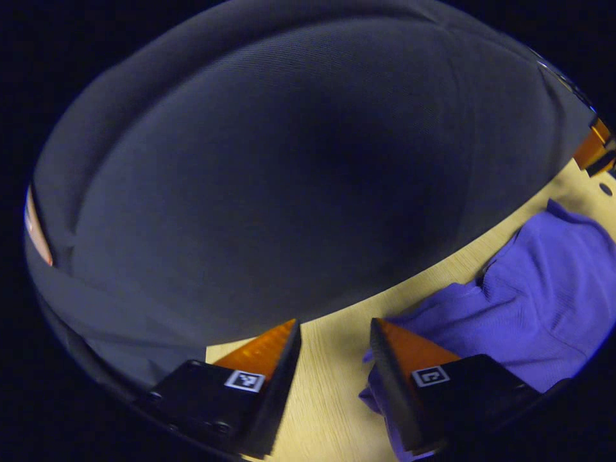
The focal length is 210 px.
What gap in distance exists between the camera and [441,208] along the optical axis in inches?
5.96

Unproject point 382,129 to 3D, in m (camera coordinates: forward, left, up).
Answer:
(0.100, -0.041, 0.068)

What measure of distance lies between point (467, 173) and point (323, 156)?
0.128 meters

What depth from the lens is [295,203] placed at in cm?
12.4

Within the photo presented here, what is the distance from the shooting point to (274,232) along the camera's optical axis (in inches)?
5.35

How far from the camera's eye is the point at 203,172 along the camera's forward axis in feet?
0.327

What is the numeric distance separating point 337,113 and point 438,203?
0.391 ft

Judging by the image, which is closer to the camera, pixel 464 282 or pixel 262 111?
pixel 262 111

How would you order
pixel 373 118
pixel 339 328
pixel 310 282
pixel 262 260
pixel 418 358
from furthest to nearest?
pixel 339 328 > pixel 310 282 > pixel 262 260 > pixel 373 118 > pixel 418 358

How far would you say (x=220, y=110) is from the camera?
79mm

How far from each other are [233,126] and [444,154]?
0.458 feet

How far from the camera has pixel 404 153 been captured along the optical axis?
113 mm

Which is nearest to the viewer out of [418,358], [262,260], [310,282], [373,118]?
[418,358]

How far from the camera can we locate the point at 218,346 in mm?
255

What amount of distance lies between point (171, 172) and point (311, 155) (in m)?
0.082

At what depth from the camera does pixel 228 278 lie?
6.15 inches

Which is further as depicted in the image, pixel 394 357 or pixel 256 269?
pixel 256 269

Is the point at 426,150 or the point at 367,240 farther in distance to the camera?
the point at 367,240

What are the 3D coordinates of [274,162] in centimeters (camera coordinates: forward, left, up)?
(10.5, 1.9, 4.2)

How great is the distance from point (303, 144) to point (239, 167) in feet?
0.122

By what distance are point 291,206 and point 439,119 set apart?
120 millimetres

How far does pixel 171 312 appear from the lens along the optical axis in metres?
0.175

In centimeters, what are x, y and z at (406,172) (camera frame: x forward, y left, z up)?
(12.3, -6.6, 4.6)
